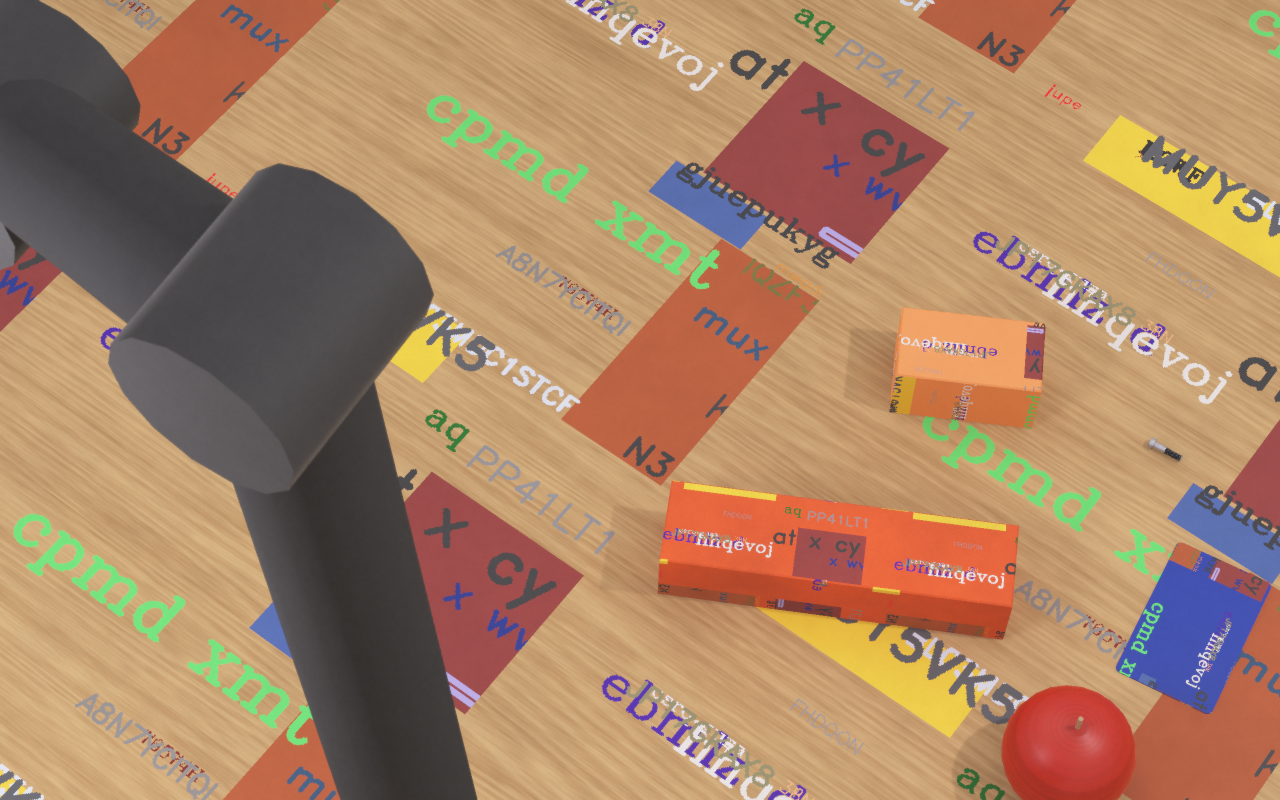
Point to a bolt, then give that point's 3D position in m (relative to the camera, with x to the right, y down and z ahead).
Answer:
(1163, 449), at (0.283, 0.027, 1.548)

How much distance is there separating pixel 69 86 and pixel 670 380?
65.7cm

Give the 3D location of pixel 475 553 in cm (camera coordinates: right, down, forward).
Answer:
(-8.7, 8.1, 151.4)

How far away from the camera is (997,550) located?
147.6cm

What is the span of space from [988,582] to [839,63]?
36.7 cm

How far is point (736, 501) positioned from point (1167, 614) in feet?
0.770

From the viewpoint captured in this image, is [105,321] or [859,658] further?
[105,321]

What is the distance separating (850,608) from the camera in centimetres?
148.7

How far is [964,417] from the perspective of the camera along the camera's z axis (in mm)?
1556

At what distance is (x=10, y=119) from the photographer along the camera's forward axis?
36.28 inches

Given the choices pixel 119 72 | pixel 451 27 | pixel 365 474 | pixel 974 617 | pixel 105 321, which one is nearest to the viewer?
pixel 365 474

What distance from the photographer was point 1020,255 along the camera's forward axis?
5.300 ft

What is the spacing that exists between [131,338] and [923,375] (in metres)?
0.799

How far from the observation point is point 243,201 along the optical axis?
0.808 meters

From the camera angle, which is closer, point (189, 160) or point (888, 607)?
point (888, 607)

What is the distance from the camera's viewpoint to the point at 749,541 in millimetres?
1476

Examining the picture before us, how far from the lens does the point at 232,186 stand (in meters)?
1.629

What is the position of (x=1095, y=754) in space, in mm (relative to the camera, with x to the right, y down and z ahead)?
(222, 173, 1399)

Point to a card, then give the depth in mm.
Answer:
(1193, 628), 1498 mm
